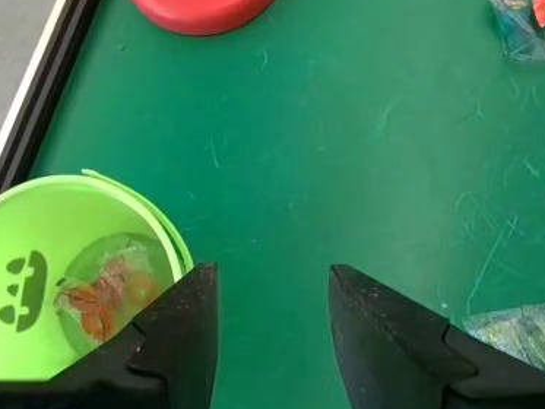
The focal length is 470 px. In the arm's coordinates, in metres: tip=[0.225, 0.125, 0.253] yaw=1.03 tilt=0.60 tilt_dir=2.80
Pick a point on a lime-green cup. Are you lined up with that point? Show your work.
Lime-green cup: at (53, 285)
Going straight down, the gripper lands at: (293, 307)
Gap right in the picture ~ -0.184 m
Gap up in the picture ~ 0.017 m
Picture right, in the arm's axes = (cos(yaw), sin(yaw)) = (cos(1.03), sin(1.03)) = (0.515, 0.857)
Picture up, in the arm's axes = (-sin(yaw), cos(yaw)) = (-0.857, 0.515)
Move = gap right * picture right + gap up * picture up = -0.184 * (0.515, 0.857) + 0.017 * (-0.857, 0.515) = (-0.109, -0.149) m
New position = tip + move = (0.225, 0.125) + (-0.109, -0.149) = (0.116, -0.024) m
Length of the move = sqrt((-0.109)**2 + (-0.149)**2) = 0.185 m
Lined up (within 0.02 m)? 0.185 >= 0.02, so no
